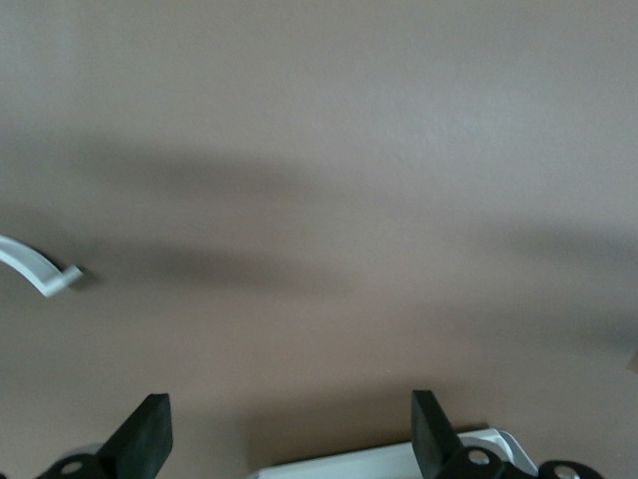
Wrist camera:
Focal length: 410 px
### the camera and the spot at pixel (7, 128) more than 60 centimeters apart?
No.

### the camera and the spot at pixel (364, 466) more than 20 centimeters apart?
Yes.

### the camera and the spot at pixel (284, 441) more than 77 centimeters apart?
No.

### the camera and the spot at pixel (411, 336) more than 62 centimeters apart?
No.

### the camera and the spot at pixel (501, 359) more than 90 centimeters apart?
No.

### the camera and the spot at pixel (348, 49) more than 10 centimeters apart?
Yes.

